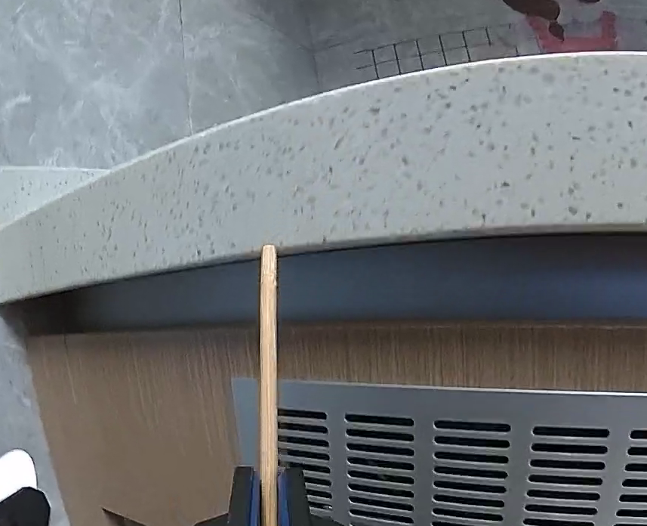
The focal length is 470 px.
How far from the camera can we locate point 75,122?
35.7 cm

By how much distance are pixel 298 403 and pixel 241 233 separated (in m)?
0.075

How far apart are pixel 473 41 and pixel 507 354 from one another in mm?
685

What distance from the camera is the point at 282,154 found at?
160 mm

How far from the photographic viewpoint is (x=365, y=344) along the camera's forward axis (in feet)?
0.577

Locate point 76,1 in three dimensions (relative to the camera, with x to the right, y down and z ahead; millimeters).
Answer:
(-224, -272, 358)

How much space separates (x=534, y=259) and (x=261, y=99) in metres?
0.561

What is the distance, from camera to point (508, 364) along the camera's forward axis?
0.151 m

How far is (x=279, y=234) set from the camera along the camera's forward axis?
0.163m

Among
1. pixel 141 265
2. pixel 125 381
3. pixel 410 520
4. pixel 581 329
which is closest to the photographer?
pixel 581 329

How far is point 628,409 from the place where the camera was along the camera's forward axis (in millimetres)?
129

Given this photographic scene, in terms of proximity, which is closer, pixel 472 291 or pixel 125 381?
pixel 472 291

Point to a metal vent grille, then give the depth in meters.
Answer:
(571, 475), 0.137 meters

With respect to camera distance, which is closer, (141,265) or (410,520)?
(410,520)

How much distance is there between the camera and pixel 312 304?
188mm

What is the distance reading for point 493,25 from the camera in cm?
65.8

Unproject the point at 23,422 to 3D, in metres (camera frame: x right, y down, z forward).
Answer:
(-0.224, 0.110, 0.279)

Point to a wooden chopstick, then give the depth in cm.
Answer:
(267,377), 12.2 cm

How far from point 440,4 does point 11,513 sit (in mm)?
845
